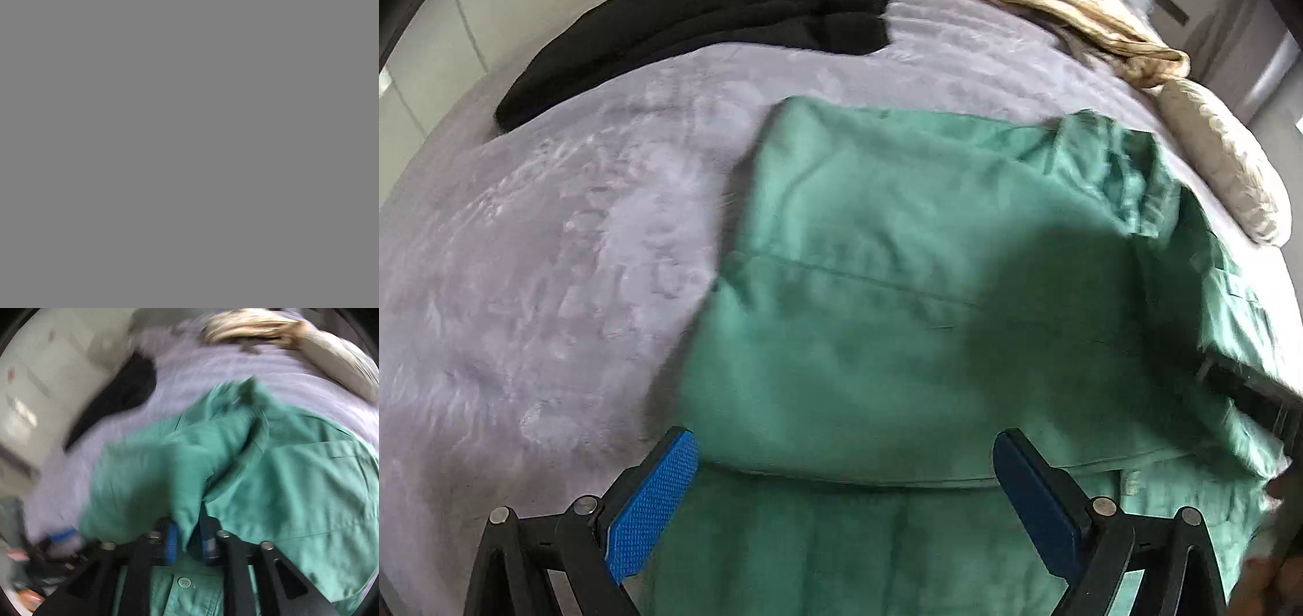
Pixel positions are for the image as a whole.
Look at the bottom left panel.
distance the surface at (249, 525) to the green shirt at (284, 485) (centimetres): 5
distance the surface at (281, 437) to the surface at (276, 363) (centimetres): 27
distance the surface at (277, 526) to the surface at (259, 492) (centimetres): 4
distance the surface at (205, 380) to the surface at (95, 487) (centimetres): 32
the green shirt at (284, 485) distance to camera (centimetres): 12
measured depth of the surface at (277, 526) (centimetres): 11
